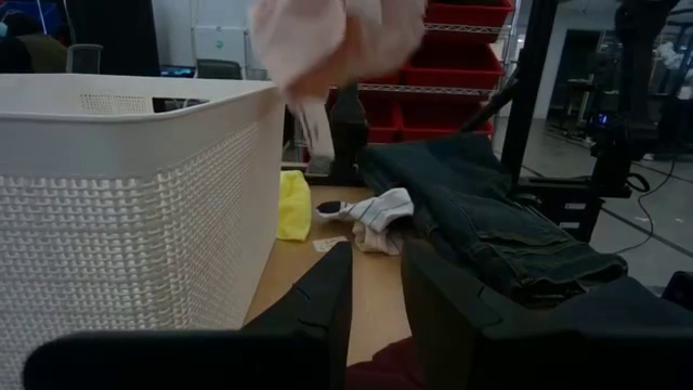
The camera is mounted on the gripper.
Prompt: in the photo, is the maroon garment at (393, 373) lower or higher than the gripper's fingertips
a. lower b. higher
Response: a.

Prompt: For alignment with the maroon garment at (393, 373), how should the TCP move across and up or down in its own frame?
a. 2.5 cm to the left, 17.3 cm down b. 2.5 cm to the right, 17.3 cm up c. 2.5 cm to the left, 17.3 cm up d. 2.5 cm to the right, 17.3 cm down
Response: d.

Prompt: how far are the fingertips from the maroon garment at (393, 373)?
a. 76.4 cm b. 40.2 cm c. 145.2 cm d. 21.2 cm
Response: d.

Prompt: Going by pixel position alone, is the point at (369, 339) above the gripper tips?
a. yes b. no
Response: b.

